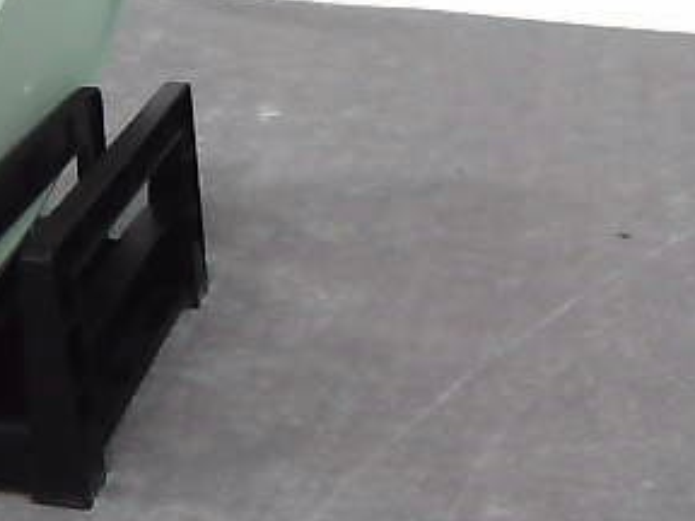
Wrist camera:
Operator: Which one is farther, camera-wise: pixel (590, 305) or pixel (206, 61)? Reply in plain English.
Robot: Probably pixel (206, 61).
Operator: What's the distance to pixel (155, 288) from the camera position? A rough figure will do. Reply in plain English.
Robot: It's about 360mm away.
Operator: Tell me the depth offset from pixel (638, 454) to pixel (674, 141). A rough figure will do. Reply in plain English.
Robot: 210mm more distance.
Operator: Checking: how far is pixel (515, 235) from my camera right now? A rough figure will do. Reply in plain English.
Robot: Maybe 443mm.
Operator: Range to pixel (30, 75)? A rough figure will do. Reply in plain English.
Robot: It's roughly 314mm from the lens.
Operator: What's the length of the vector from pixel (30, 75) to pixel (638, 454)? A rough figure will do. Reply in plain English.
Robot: Looks like 204mm.
